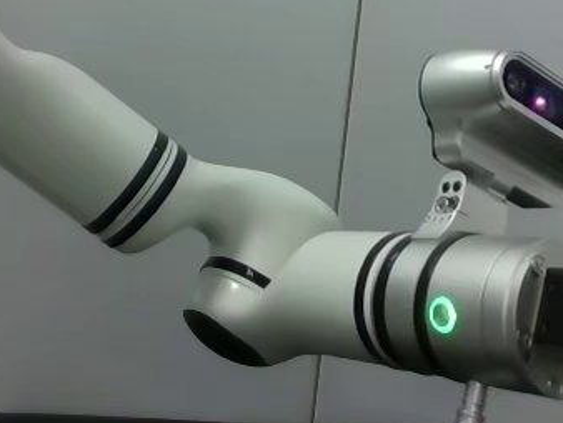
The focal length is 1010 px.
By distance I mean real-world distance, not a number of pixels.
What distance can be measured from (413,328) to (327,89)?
0.372 metres

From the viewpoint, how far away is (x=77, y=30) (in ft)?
2.329

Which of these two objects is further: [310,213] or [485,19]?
[485,19]

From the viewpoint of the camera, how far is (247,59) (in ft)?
2.374

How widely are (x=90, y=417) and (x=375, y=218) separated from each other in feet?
0.829

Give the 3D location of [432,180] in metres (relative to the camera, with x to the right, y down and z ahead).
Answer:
(0.113, -0.023, 0.754)

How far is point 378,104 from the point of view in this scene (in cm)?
73.9

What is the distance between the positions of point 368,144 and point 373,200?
0.142 ft

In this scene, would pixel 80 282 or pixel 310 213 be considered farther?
pixel 80 282

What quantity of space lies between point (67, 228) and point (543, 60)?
37.3 cm

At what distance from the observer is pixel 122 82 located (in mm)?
720

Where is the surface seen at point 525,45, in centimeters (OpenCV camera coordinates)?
(18.0, -12.3, 73.9)

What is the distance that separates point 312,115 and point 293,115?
0.014m

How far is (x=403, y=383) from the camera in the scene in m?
0.785

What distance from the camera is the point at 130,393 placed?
771mm

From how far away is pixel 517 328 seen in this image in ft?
1.151

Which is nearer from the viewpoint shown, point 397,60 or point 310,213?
point 310,213

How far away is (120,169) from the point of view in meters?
0.448

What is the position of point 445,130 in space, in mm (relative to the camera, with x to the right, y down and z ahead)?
(68, -34, 417)

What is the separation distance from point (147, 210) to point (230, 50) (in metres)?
0.289

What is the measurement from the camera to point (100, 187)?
0.447 metres
